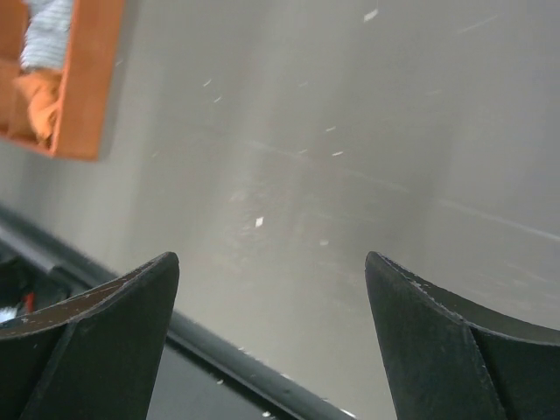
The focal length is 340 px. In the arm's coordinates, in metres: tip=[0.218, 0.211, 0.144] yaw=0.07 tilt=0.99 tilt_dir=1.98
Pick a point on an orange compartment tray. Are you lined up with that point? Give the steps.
Orange compartment tray: at (96, 17)
Spot straight below the gripper: (349, 245)
Gap right in the picture ≈ -0.249 m
Gap up in the picture ≈ 0.225 m
Picture right, in the arm's axes = (cos(yaw), sin(yaw)) = (cos(0.07), sin(0.07)) = (0.998, 0.070)
Picture up, in the arm's axes = (-sin(yaw), cos(yaw)) = (-0.070, 0.998)
Move = gap right · picture right + gap up · picture up = -0.249 · (0.998, 0.070) + 0.225 · (-0.070, 0.998) = (-0.264, 0.207) m
Target = tip + move = (0.218, 0.211) + (-0.264, 0.207) = (-0.046, 0.418) m
Distance to move = √((-0.264)² + 0.207²) = 0.335 m
Lined up (within 0.02 m)? 0.335 ≥ 0.02, so no
